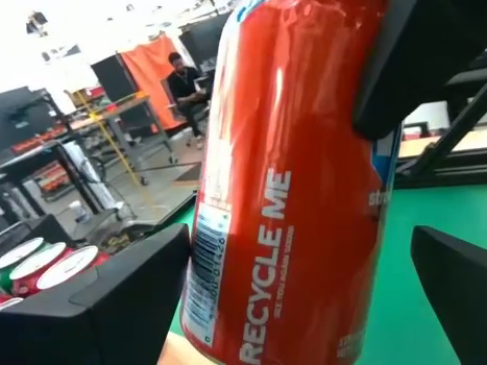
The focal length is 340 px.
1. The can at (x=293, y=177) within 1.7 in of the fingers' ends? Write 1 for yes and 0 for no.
1
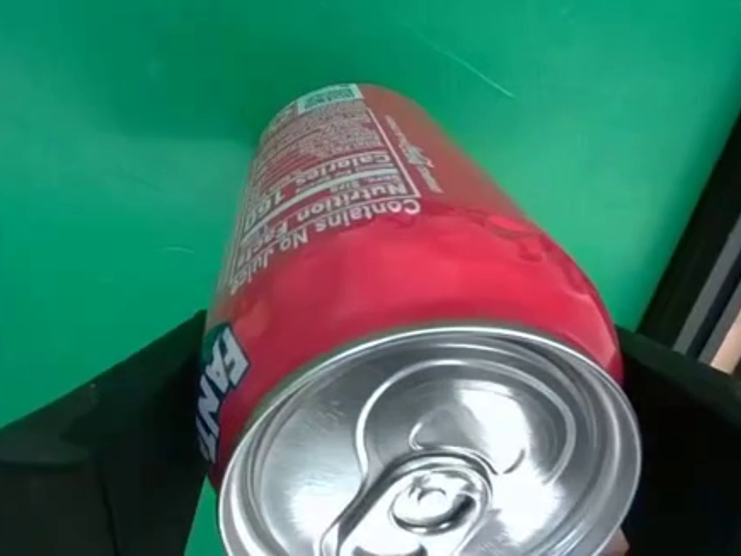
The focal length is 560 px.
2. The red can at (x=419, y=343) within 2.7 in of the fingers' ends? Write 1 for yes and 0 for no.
1
